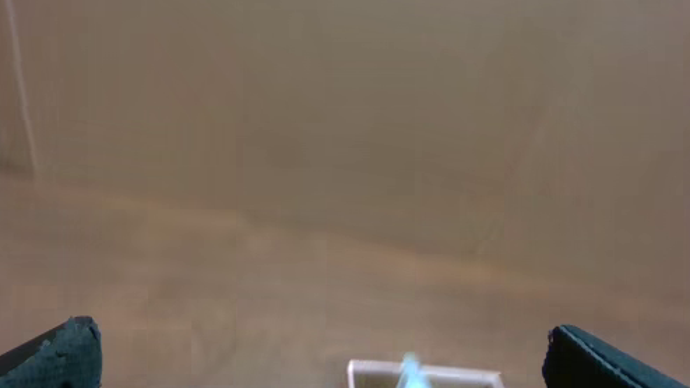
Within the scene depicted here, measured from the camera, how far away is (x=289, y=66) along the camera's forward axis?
0.669m

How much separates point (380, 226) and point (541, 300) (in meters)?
0.326

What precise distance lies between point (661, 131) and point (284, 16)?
0.627 m

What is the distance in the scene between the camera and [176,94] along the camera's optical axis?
0.690m

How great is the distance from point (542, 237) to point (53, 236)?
0.846 m

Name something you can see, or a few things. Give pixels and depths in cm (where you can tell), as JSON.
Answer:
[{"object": "container", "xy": [426, 377]}, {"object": "brown cardboard wall", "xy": [340, 83], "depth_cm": 68.6}]

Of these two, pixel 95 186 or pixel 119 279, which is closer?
pixel 119 279

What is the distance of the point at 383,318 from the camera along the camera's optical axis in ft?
2.366

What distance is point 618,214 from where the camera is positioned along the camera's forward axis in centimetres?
84.5

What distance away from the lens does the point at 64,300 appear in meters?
0.596

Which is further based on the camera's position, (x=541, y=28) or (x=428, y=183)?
(x=428, y=183)

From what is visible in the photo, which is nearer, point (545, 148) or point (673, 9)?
point (673, 9)

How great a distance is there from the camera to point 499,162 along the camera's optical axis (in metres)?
0.775

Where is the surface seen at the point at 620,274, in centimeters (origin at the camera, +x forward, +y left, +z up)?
(93.3, -55.4, -16.1)

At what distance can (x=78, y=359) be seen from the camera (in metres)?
0.086

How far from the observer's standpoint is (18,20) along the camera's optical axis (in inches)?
24.41

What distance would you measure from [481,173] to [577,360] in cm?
72.9

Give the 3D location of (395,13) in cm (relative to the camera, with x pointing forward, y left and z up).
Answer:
(62.8, -7.1, 25.2)
